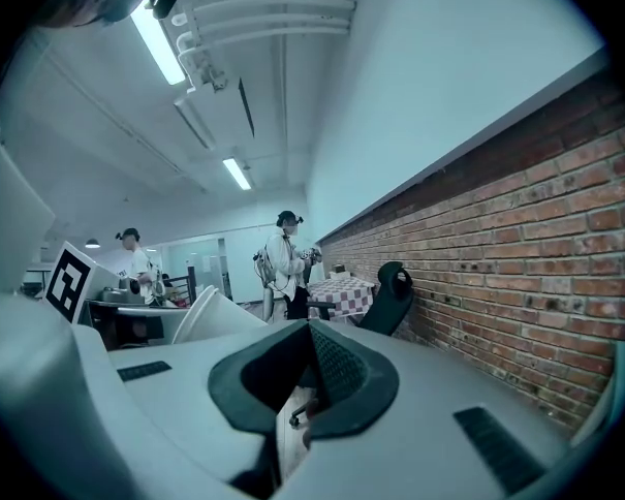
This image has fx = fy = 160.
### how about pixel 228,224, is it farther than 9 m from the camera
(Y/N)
N

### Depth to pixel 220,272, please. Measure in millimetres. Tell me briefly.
Along the camera's viewing axis, pixel 220,272 is 3901 mm out.

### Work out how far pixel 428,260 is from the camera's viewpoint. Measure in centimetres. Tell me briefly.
The range from the camera to pixel 428,260 is 78.4 cm.

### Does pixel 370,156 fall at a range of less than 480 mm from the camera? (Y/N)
N

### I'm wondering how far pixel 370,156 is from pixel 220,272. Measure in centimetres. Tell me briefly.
The distance from pixel 220,272 to pixel 370,156 is 435.5 cm.

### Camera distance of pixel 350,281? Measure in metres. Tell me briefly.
Pixel 350,281 lies at roughly 1.759 m from the camera.

